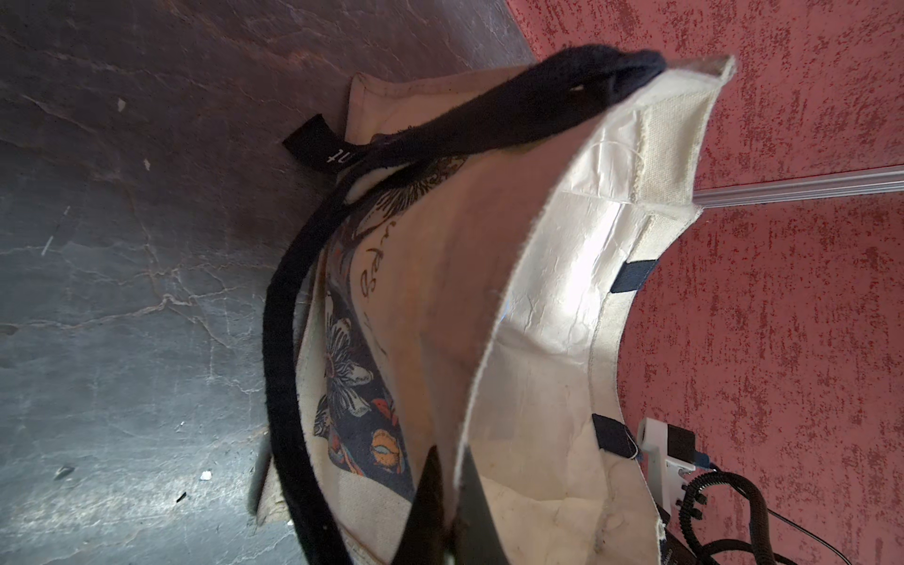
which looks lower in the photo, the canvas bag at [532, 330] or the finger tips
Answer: The finger tips are lower in the photo.
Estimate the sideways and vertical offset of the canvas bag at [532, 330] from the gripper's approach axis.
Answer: It's 9 cm right and 12 cm down in the gripper's frame.
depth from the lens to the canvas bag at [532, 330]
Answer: Depth: 35 cm.
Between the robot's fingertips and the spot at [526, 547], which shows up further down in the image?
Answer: In the image, the spot at [526, 547] appears further down.
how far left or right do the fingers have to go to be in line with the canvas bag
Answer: Should be 9 cm right.
